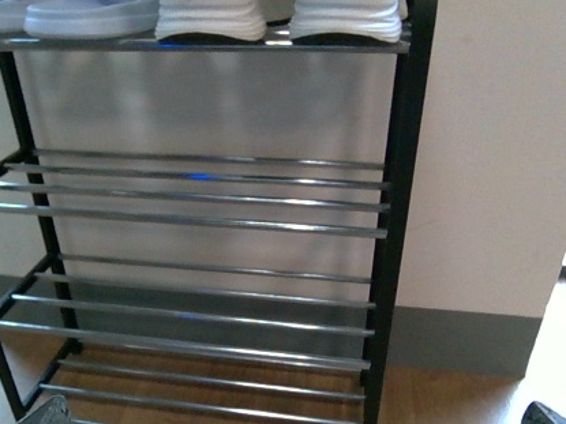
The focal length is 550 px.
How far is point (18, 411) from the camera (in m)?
0.81
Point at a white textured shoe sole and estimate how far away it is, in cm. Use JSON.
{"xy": [352, 2], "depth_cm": 41.1}
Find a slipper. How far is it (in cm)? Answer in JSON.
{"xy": [109, 0], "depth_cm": 49.4}
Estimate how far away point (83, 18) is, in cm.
45.7
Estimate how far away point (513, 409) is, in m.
0.82
